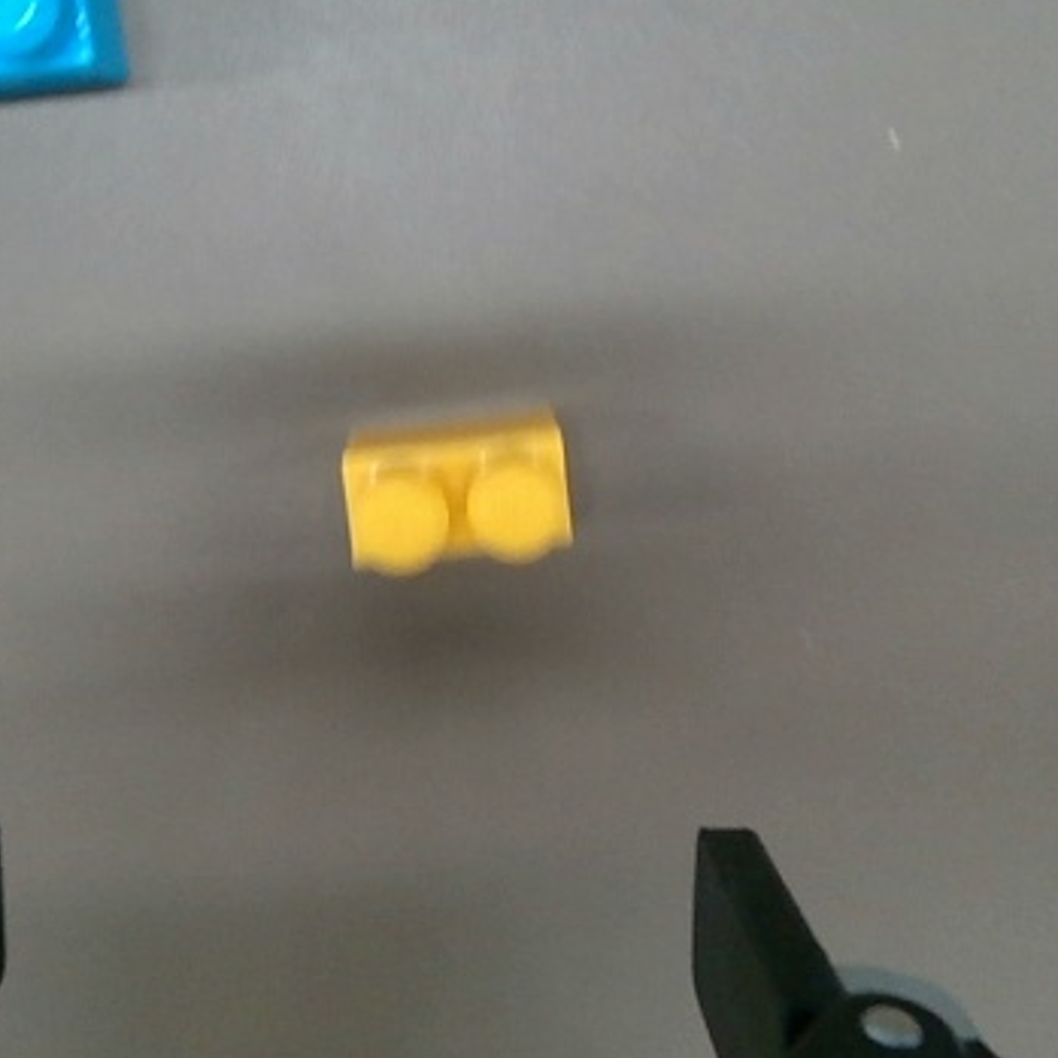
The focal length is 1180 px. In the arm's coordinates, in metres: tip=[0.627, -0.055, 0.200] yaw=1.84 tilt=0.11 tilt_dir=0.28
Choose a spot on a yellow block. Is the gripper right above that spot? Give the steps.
Yellow block: pixel (441, 492)
Going straight down, the gripper lands at: (389, 516)
Offset right in the image ≈ 0.014 m
Offset up in the image ≈ 0.005 m
Image right, in the arm's axes = (cos(yaw), sin(yaw)) = (cos(1.84), sin(1.84)) = (-0.266, 0.964)
Image up, in the arm's axes = (-sin(yaw), cos(yaw)) = (-0.964, -0.266)
Move = offset right × image right + offset up × image up = 0.014 × (-0.266, 0.964) + 0.005 × (-0.964, -0.266) = (-0.009, 0.012) m
Target = tip + move = (0.627, -0.055) + (-0.009, 0.012) = (0.618, -0.043) m
Length of the move = √((-0.009)² + 0.012²) = 0.015 m
Lined up (within 0.02 m)? 0.015 < 0.02, so yes
